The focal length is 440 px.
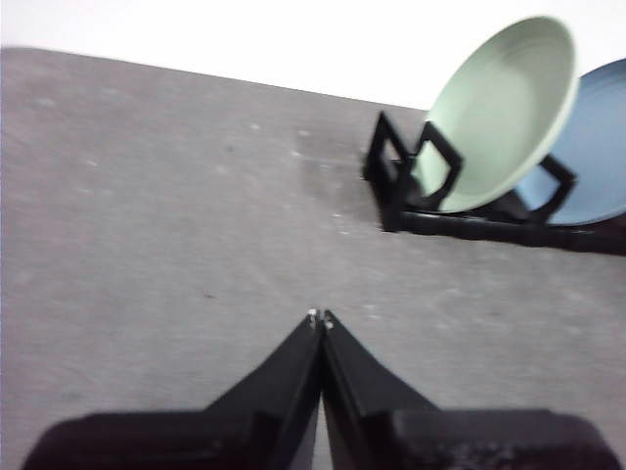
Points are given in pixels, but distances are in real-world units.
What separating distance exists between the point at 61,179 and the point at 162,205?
0.088 metres

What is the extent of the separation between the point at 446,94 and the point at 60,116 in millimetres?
428

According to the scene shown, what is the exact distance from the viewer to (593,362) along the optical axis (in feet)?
1.044

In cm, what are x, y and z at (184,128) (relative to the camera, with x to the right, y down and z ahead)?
(-15.6, -12.3, 51.1)

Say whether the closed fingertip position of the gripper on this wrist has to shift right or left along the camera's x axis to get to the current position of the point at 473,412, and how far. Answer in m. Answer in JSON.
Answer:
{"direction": "right", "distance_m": 0.020}

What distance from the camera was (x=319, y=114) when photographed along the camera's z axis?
0.647 m

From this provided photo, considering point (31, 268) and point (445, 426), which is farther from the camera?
point (31, 268)

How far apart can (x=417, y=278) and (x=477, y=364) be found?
8.7cm

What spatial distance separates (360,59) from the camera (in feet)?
2.369

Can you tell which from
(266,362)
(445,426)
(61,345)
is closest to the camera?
(445,426)

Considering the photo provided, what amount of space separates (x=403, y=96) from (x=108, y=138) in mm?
501

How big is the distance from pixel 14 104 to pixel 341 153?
363mm

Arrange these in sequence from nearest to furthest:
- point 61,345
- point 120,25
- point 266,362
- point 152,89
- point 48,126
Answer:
point 266,362 < point 61,345 < point 48,126 < point 152,89 < point 120,25

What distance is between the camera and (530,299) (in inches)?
14.51

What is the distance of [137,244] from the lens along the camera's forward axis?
329mm

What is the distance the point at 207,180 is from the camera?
1.395 ft

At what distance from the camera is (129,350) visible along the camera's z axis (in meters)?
0.254

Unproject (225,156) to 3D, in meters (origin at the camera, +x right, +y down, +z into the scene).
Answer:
(-0.101, -0.085, 0.474)

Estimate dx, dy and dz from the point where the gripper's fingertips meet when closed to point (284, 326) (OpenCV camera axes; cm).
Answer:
(-2.4, 3.3, 15.9)

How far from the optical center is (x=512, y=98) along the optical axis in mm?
451

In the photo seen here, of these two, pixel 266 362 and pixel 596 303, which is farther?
pixel 596 303

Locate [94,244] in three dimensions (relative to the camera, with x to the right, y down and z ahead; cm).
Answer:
(-16.2, 0.6, 32.0)

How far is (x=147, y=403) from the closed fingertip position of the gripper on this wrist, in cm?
14.5

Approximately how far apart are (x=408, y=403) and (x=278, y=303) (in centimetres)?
23.2

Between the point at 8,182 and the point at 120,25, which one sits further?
the point at 120,25

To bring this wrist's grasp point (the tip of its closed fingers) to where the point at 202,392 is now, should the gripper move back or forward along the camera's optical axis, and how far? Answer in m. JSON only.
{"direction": "forward", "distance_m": 0.109}

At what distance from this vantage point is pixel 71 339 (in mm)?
252
